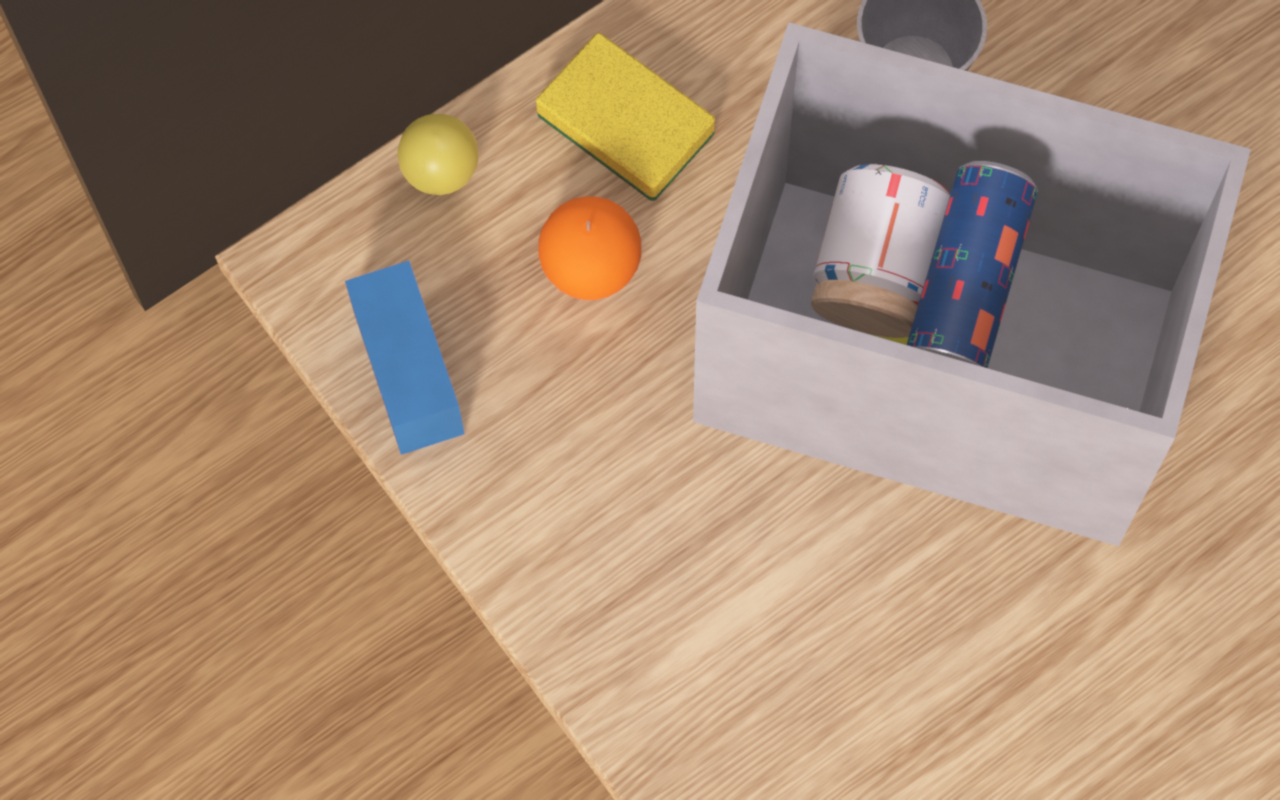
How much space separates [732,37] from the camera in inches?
78.95

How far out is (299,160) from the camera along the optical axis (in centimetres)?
261.9

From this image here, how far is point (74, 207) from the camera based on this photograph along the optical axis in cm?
270.9

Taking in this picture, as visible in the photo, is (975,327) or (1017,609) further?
(1017,609)

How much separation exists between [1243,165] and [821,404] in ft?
1.003

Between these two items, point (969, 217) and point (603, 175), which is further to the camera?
point (603, 175)

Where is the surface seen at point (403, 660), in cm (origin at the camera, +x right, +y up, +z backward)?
(-21.7, -23.9, -255.0)

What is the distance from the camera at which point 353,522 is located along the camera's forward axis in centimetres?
259.6

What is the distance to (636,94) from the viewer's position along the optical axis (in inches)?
77.21

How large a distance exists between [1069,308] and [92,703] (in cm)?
106.2

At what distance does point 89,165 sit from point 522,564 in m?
0.709

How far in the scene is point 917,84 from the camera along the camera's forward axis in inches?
69.47

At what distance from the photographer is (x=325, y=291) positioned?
1.940 m

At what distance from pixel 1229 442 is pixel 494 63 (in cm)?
105.0

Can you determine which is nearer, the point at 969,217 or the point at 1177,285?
the point at 969,217

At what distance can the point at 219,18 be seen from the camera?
7.586ft

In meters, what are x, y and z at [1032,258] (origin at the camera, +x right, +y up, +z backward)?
(0.274, 0.099, -1.941)
